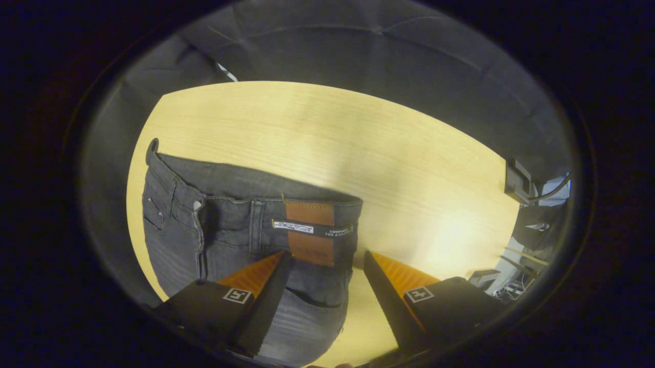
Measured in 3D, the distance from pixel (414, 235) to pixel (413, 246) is 13mm.
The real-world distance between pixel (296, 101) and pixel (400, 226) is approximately 197mm.
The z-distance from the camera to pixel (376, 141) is 159mm.
